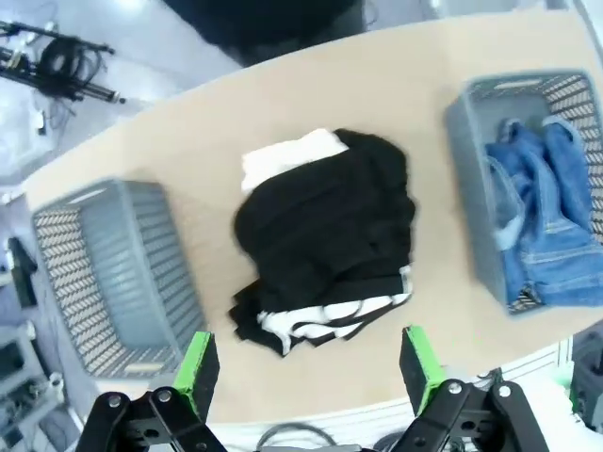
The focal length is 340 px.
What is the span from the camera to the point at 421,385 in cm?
10.7

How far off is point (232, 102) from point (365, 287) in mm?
333

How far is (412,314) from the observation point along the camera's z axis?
507mm

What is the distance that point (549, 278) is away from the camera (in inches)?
12.91

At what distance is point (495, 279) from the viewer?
0.39m

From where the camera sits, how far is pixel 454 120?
0.41 meters

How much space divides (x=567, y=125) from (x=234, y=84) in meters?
0.50

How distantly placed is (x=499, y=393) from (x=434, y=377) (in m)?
0.03

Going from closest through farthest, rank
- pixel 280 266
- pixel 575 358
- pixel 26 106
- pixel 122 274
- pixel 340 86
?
pixel 280 266, pixel 340 86, pixel 122 274, pixel 575 358, pixel 26 106

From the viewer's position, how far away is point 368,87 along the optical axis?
0.46m

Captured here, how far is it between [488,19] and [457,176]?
277 millimetres

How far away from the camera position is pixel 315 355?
537 mm

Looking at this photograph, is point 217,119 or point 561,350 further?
point 561,350

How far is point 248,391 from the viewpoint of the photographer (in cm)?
56.5

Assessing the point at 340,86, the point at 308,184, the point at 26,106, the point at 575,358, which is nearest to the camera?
the point at 308,184

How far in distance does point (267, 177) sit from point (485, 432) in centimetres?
40.2

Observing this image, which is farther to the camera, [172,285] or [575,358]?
[575,358]

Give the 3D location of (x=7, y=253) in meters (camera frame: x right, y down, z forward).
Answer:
(-1.814, 0.157, 1.557)

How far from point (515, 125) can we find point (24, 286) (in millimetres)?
2329

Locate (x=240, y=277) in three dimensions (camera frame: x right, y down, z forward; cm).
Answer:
(-9.2, 7.7, 53.0)

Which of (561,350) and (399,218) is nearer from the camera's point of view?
(399,218)

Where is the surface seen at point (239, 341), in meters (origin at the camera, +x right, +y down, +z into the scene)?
(-0.100, 0.190, 0.548)

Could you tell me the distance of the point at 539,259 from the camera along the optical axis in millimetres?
330
